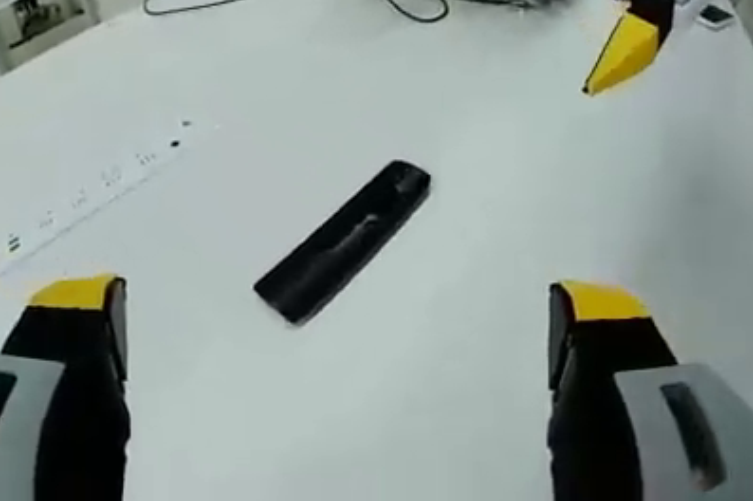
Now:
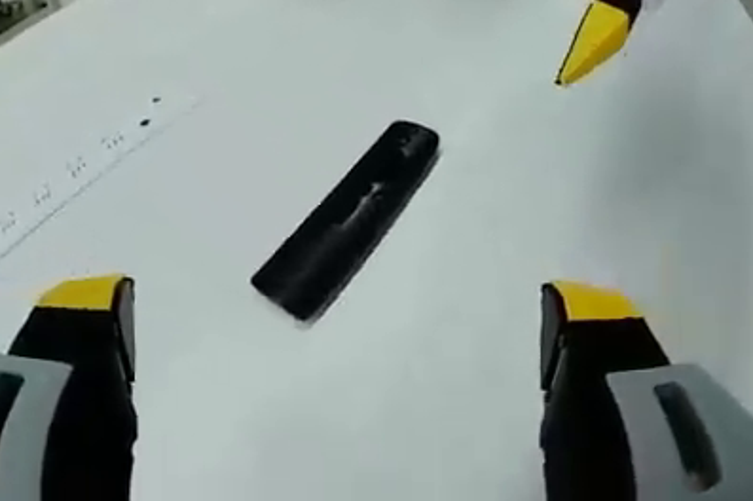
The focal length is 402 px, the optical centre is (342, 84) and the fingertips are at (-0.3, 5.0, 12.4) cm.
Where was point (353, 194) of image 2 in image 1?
[349, 221]
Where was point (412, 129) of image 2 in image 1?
[406, 169]
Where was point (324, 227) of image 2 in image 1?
[322, 247]
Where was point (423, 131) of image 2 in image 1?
[416, 172]
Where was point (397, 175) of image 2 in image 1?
[391, 207]
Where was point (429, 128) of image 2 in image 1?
[422, 169]
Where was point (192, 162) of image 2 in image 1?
[214, 182]
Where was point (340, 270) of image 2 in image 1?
[332, 282]
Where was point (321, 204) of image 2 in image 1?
[322, 226]
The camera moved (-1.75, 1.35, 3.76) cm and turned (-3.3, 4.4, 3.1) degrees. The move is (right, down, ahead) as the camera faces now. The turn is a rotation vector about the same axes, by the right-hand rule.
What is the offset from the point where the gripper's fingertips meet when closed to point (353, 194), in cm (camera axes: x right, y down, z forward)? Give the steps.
Same point in image 1: (349, 221)
Lens distortion: small
Corrected for the turn = (349, 221) rotated by (3.3, -4.4, -3.1) degrees = (325, 196)
Disparity in x = 325 - 353 = -28 px
Pixels from centre = 325 - 342 = -17 px
Depth = (focal length * move right - pixels from centre * move ahead) / disparity = (402 * (-1.75) - (-17) * 3.76) / (-28) = (-703.5 - (-63.92)) / (-28) = -639.58 / (-28) = 22.8 cm
Right of the camera = (x - centre x) * depth / focal length = (353 - 342) * 22.8 / 402 = 0.6 cm
Down from the camera = (y - centre y) * depth / focal length = (194 - 84) * 22.8 / 402 = 6.2 cm
From the fingertips = (right, down, depth) - fingertips = (0.6, 6.2, 22.8) - (-0.3, 5.0, 12.4) = (0.9, 1.2, 10.4) cm
Between the fingers? no
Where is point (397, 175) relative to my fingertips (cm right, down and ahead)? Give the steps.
Same point in image 1: (391, 207)
Lens distortion: small
Corrected for the turn = (391, 207) rotated by (3.3, -4.4, -3.1) degrees = (365, 179)
Disparity in x = 365 - 397 = -32 px
Pixels from centre = 365 - 342 = 23 px
Depth = (focal length * move right - pixels from centre * move ahead) / disparity = (402 * (-1.75) - 23 * 3.76) / (-32) = (-703.5 - 86.48) / (-32) = -789.98 / (-32) = 24.7 cm
Right of the camera = (x - centre x) * depth / focal length = (397 - 342) * 24.7 / 402 = 3.4 cm
Down from the camera = (y - centre y) * depth / focal length = (175 - 84) * 24.7 / 402 = 5.6 cm
From the fingertips = (right, down, depth) - fingertips = (3.4, 5.6, 24.7) - (-0.3, 5.0, 12.4) = (3.7, 0.6, 12.3) cm
Between the fingers? no
